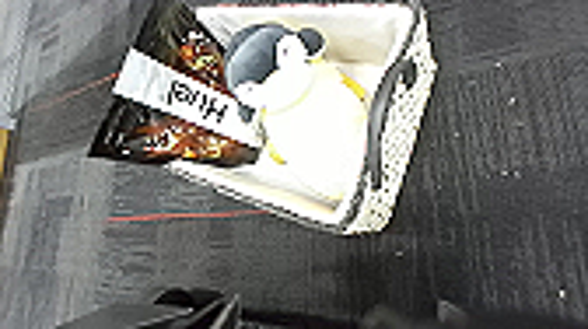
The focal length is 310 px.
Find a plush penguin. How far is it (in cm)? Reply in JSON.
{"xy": [292, 89], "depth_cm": 37.6}
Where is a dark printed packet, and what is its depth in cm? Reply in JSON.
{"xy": [145, 134], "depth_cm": 45.3}
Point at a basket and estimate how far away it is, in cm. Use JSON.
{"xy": [372, 64], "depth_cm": 51.0}
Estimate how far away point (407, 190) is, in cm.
47.0
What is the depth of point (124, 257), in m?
0.78
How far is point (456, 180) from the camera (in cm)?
43.8
